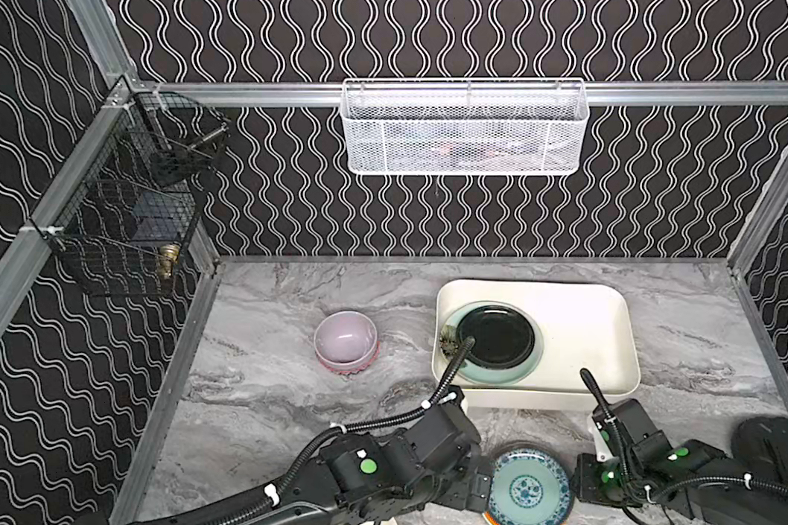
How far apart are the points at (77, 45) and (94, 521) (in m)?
0.752
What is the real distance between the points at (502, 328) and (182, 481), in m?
0.610
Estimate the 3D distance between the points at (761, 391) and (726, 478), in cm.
52.7
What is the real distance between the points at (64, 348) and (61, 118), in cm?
33.1
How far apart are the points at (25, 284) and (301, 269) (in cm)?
56.6
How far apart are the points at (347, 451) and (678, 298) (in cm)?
87.2
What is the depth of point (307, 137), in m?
1.047
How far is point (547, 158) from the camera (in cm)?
91.5
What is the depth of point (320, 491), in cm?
50.6
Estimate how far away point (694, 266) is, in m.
1.218
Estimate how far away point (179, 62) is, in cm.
92.6
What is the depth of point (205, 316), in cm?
114.1
